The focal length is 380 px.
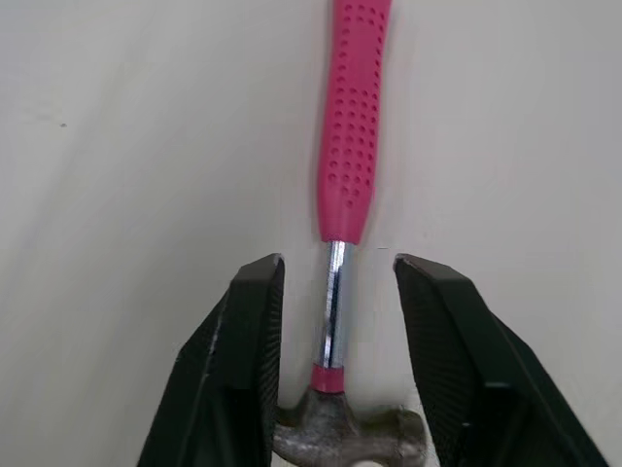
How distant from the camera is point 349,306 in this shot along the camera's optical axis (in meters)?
0.132

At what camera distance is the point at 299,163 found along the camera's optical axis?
5.57 inches

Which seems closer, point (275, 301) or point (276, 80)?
point (275, 301)

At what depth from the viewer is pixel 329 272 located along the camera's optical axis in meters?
0.133

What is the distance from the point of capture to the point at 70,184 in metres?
0.130

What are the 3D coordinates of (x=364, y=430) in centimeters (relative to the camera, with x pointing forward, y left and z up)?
(12.2, -1.7, -6.3)

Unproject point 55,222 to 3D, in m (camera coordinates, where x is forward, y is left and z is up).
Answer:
(0.128, 0.088, 0.004)

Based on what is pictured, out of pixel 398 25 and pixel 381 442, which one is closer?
pixel 381 442

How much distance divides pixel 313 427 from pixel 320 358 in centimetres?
2.1

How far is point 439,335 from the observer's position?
2.76 inches

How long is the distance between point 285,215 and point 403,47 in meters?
0.084

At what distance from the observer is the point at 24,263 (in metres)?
0.126

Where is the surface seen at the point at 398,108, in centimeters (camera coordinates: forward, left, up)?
(14.9, -3.4, 5.0)

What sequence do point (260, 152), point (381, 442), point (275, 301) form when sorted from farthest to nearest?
point (260, 152) → point (381, 442) → point (275, 301)

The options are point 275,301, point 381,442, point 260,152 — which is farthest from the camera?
point 260,152

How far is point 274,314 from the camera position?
7.7cm

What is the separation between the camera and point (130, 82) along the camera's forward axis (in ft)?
0.447

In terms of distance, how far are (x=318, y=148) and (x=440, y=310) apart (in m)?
0.090

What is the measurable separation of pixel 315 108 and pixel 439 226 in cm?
6.5

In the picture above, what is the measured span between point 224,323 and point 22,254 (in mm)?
101

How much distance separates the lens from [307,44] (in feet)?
0.481
